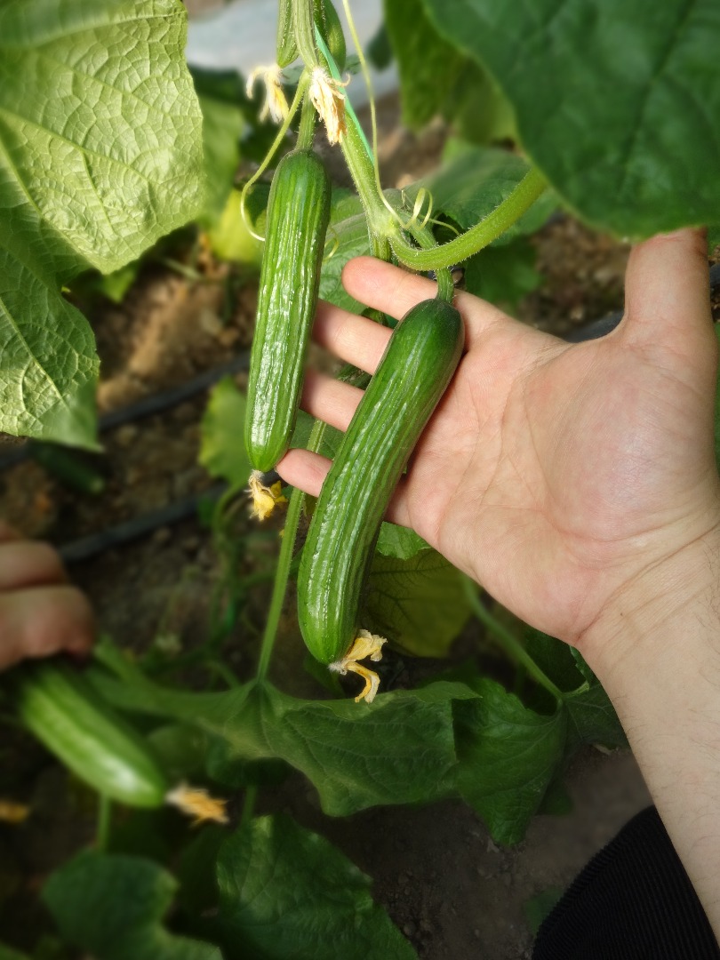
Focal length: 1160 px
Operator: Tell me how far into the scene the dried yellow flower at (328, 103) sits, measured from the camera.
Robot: ~0.446 m
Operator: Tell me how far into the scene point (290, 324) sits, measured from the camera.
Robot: ~0.478 m
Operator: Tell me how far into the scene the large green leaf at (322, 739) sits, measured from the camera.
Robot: ~0.489 m
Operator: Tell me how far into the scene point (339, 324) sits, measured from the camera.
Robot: ~0.533 m
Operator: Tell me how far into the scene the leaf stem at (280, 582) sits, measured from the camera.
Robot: ~0.520 m
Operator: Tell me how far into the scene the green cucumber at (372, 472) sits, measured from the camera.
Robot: ~0.476 m
